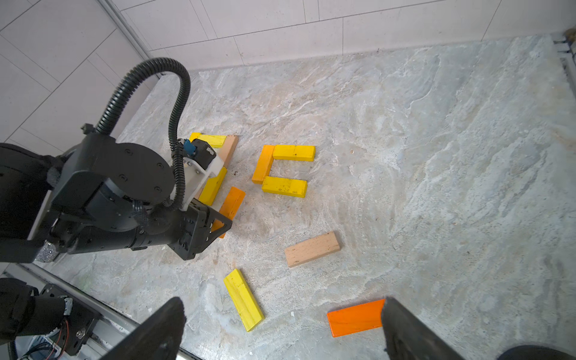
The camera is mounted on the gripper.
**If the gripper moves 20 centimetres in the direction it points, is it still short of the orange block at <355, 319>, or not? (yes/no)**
No

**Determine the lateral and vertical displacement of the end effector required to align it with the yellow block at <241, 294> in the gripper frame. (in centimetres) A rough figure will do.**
left: 6, down: 20

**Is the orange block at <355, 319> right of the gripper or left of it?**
right

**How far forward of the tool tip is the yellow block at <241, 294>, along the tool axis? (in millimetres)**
164

